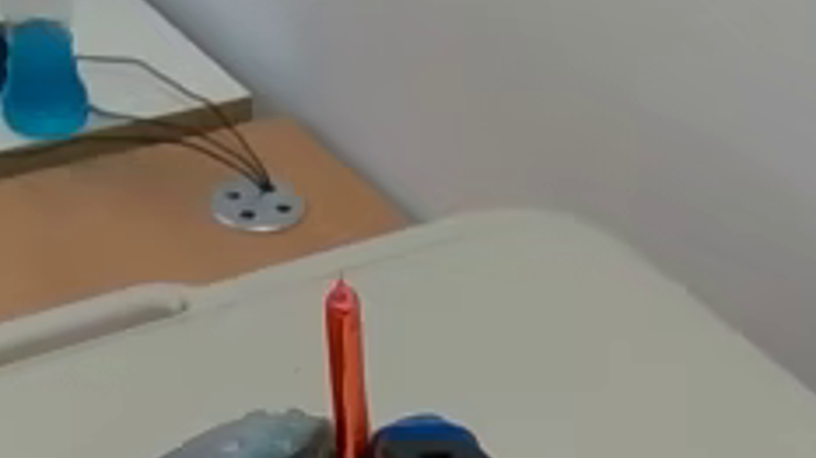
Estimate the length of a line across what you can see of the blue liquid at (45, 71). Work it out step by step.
True size ≈ 9.1 cm
Edges: (45, 22), (45, 138)
Size in the image = 138 - 22 = 116 px
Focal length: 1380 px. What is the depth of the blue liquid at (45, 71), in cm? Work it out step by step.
Distance = focal length * true size / size in the image = 1380 * 9.1 / 116 = 108.3 cm
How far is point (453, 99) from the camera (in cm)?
100.8
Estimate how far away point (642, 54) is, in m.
0.844
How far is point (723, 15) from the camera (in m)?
0.783
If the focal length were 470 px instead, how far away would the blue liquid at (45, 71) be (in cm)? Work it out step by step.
Distance = focal length * true size / size in the image = 470 * 9.1 / 116 = 36.9 cm
